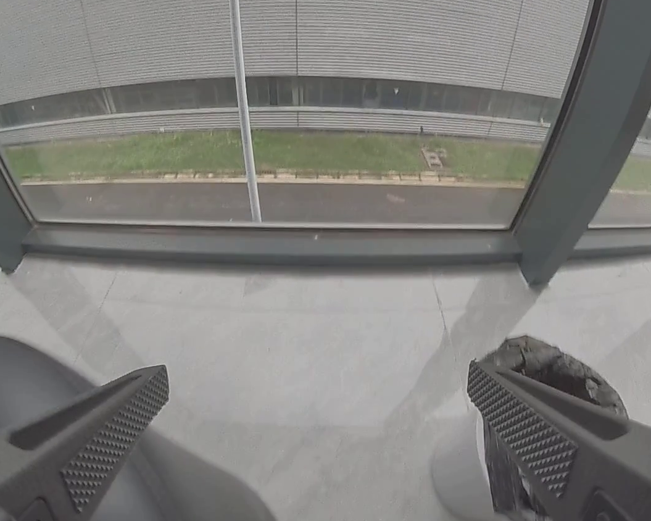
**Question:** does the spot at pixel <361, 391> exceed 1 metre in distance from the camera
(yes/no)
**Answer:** no

